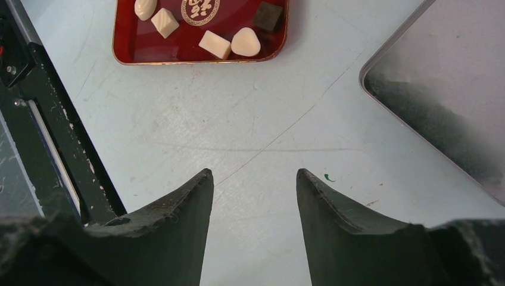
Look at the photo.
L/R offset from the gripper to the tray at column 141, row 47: left by 15.7 centimeters
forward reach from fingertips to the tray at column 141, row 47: 24.7 centimeters
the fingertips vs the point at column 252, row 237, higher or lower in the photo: higher
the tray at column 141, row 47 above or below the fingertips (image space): above
